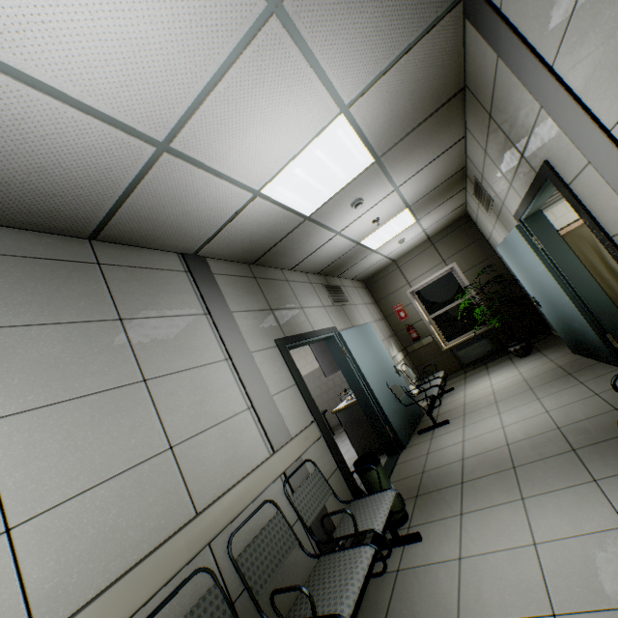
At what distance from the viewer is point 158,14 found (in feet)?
4.53

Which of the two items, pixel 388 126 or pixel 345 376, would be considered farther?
pixel 345 376

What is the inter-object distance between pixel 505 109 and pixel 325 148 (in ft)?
4.88

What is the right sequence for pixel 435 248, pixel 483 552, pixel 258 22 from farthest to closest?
pixel 435 248
pixel 483 552
pixel 258 22

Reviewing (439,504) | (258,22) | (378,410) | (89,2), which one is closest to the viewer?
(89,2)

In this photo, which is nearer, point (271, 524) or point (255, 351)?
point (271, 524)

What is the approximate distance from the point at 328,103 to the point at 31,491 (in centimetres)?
292

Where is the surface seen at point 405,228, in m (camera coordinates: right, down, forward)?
(1.89, -1.58, 6.06)

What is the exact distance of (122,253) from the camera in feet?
8.41

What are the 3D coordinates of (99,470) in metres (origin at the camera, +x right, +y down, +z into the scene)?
(-1.13, 0.87, 1.67)

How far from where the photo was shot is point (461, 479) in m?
3.13

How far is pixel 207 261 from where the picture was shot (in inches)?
133

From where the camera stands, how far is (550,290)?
13.4ft

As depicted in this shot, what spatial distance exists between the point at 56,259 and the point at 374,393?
423 centimetres

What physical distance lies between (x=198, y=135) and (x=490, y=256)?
7157 mm

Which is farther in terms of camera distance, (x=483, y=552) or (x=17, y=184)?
(x=483, y=552)

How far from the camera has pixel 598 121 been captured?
5.45 ft

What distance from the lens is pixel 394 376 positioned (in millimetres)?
5777

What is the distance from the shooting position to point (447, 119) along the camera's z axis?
3303 millimetres

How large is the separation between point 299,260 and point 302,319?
979mm

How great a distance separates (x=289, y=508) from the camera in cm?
252

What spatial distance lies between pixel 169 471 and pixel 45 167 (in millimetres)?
1927

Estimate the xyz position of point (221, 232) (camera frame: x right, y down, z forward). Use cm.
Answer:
(-89, -78, 313)
